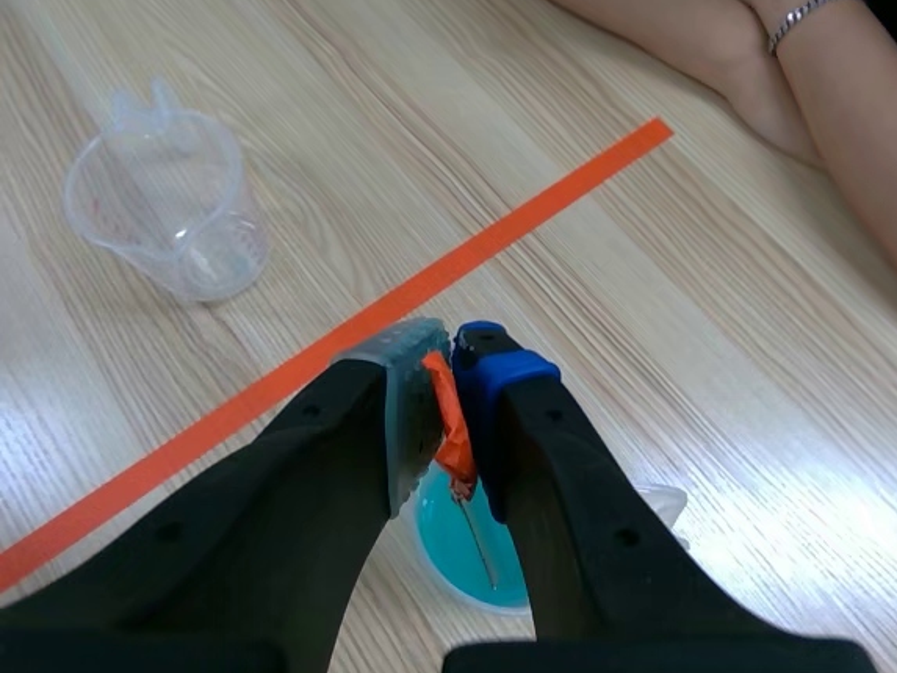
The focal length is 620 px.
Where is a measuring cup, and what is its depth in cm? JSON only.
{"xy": [158, 193], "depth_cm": 39.4}
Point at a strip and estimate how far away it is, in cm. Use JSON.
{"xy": [96, 509], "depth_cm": 34.9}
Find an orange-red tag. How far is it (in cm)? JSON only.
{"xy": [457, 462], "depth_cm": 10.6}
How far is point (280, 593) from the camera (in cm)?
7.4
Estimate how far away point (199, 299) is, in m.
0.39
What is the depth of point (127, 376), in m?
0.38
